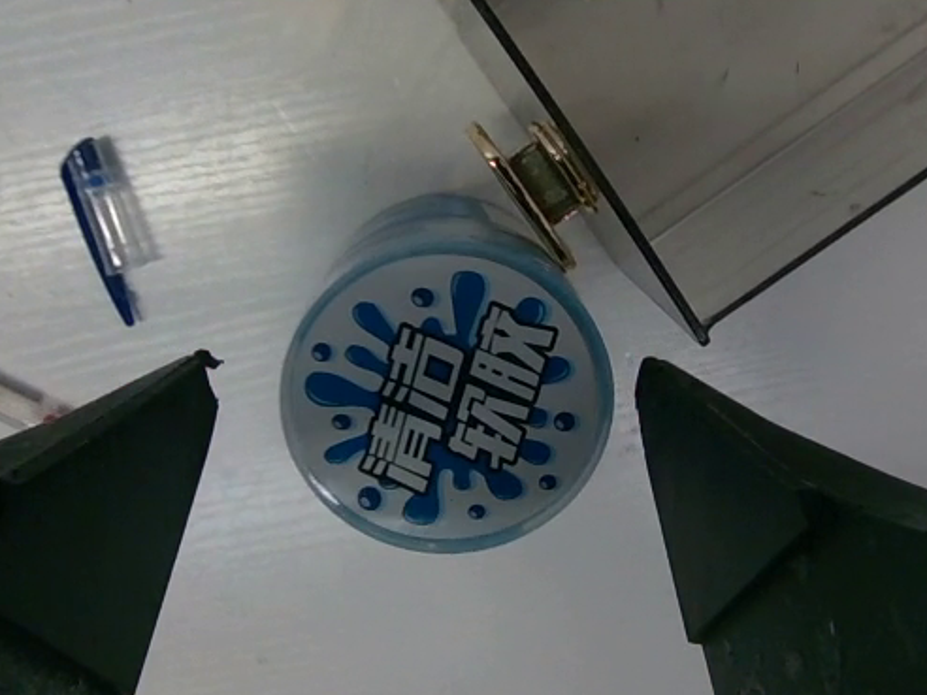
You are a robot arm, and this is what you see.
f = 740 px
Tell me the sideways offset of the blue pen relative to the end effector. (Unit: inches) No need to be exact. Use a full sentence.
Measured sideways from the fingers, the position of the blue pen is 4 inches to the left.
